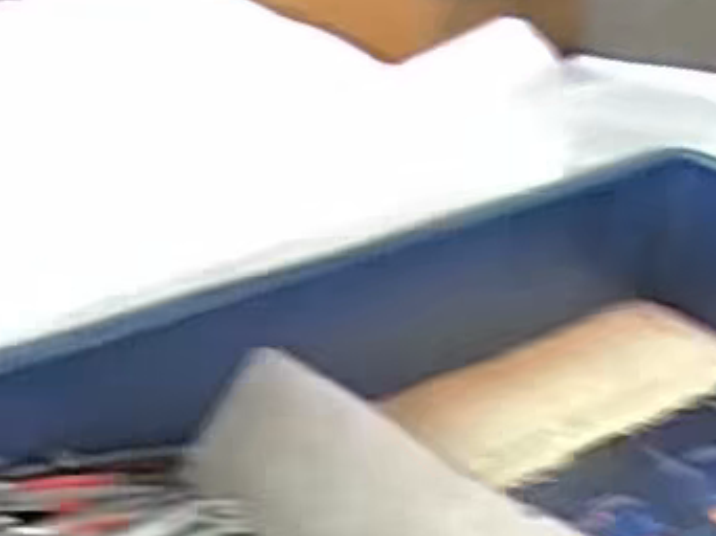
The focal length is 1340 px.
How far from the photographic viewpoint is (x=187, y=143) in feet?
2.136

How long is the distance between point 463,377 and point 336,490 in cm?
12.4

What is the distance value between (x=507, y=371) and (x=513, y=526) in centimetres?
15.3

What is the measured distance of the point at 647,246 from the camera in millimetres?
593

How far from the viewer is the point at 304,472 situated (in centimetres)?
43.5

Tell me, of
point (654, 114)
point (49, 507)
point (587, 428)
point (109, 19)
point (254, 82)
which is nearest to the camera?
point (49, 507)

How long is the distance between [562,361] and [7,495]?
0.251 m

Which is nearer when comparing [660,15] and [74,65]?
[74,65]

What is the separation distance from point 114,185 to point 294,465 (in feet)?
0.836

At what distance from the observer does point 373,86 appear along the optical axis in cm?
63.6

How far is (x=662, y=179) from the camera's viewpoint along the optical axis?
575mm

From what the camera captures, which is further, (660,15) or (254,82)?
(660,15)

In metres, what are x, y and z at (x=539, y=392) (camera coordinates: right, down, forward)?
(0.071, 0.049, 0.533)

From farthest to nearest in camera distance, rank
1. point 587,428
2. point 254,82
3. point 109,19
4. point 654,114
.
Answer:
point 109,19
point 254,82
point 654,114
point 587,428

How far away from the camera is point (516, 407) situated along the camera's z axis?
20.55 inches

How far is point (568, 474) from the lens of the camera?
495mm

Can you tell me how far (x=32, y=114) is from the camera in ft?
2.192

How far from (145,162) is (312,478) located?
26.4cm

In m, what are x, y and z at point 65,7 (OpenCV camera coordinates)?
(-0.170, -0.152, 0.770)

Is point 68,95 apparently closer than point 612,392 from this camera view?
No

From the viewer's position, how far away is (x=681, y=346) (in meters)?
0.577

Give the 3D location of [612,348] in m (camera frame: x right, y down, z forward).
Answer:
(0.106, 0.034, 0.567)

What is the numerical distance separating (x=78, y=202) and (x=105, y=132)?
0.040 metres
